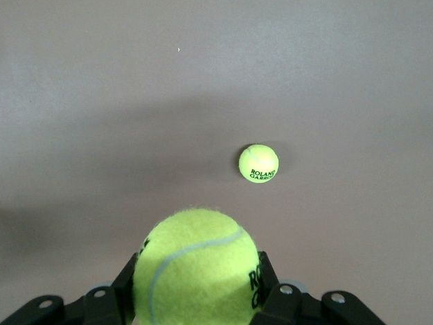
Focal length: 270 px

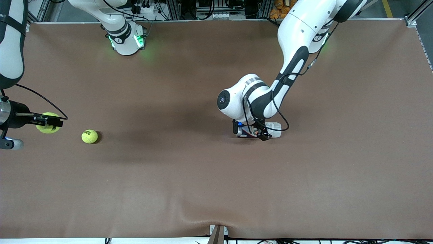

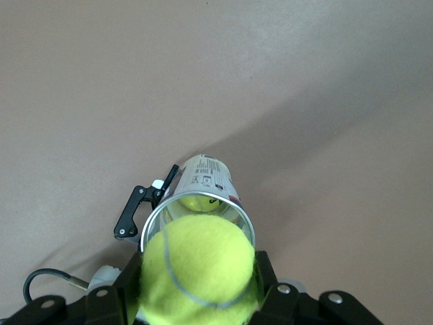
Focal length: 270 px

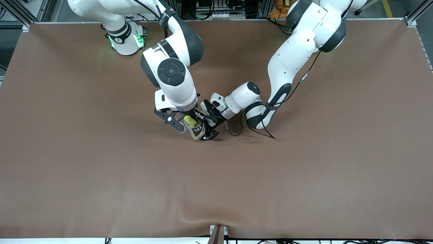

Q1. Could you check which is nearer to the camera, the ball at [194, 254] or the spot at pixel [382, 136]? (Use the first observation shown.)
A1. The ball at [194, 254].

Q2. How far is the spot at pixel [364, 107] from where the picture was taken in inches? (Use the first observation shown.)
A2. 18.4 in.

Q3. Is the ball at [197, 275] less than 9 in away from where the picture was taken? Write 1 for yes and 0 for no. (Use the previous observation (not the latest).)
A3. 1

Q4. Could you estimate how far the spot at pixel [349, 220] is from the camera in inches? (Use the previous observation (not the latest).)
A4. 15.7 in.

